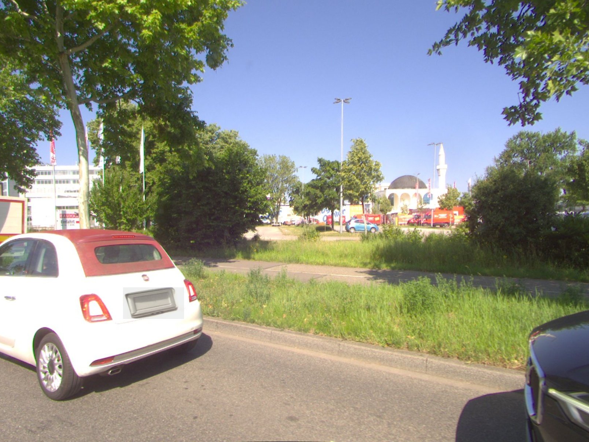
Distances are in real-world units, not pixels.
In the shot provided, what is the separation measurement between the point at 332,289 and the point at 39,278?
4.65 metres

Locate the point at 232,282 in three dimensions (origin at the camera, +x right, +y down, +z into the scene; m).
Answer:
(-1.60, 1.51, 9.16)

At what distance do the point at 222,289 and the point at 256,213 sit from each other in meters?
10.8

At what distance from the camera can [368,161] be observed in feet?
74.3

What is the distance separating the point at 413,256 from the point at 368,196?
965cm

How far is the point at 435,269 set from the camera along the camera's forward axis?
1144 centimetres

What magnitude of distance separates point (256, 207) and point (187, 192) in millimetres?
3414

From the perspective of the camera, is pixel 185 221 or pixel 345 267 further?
pixel 185 221

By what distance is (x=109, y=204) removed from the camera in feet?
73.0

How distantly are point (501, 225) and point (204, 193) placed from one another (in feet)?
39.4

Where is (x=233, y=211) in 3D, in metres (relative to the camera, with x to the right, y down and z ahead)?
(-3.03, -0.47, 17.89)

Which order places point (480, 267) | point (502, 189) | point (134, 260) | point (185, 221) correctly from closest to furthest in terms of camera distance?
point (134, 260)
point (480, 267)
point (502, 189)
point (185, 221)

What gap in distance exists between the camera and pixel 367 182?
69.9ft

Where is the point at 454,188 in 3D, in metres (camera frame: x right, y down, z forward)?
(21.42, -4.27, 49.45)

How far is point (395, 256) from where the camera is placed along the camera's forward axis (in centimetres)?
1337

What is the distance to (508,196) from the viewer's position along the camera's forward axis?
1186 centimetres

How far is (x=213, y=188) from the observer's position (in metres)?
16.6

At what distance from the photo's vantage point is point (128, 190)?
75.6 feet

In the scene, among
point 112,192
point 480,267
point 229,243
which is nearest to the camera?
point 480,267

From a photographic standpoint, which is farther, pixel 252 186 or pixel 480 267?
pixel 252 186

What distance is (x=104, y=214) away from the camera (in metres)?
22.7

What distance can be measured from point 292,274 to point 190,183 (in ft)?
26.0

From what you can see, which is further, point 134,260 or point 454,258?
point 454,258
